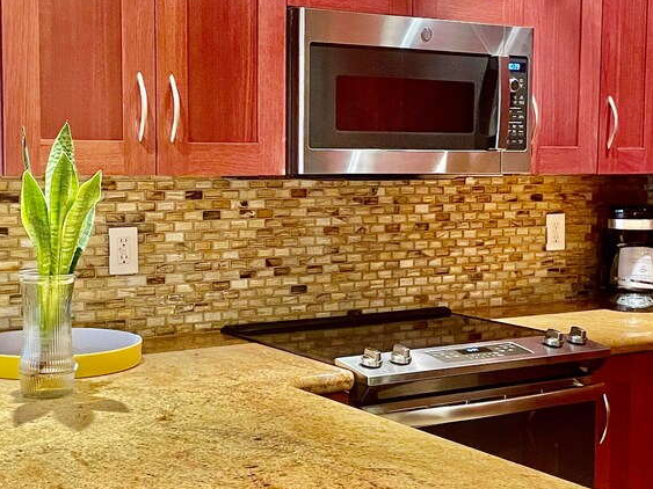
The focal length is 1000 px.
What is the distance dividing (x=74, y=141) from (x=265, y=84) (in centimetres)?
47

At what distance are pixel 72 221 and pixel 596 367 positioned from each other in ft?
4.48

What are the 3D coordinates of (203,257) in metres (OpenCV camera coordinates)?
(-0.32, 0.03, 2.61)

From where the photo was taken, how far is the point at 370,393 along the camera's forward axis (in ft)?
7.17

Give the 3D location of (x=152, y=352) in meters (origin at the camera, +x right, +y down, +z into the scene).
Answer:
(-0.41, 0.26, 2.36)

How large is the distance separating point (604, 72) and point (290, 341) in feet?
3.98

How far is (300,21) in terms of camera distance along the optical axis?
2.31 m

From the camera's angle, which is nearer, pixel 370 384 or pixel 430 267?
pixel 370 384

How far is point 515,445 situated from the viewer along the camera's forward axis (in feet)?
7.78

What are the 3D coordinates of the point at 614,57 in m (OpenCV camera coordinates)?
(0.83, -0.54, 2.90)

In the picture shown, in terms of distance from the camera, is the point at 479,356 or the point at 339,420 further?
the point at 479,356

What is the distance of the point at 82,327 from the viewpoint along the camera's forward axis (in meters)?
2.45

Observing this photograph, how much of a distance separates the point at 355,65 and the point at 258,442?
1098 mm

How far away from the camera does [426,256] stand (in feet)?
9.84

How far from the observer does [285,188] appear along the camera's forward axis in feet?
8.93

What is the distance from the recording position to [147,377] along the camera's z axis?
2.09 m

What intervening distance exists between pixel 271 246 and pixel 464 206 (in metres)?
0.68

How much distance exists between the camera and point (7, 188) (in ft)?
7.62

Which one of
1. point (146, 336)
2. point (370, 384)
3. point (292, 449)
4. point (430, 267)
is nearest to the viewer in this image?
point (292, 449)

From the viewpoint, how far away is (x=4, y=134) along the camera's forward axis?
1.99 meters

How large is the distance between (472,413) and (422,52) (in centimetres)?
90

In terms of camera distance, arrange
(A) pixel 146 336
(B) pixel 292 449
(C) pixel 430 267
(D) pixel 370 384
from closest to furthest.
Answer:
1. (B) pixel 292 449
2. (D) pixel 370 384
3. (A) pixel 146 336
4. (C) pixel 430 267

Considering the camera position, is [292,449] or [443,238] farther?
[443,238]
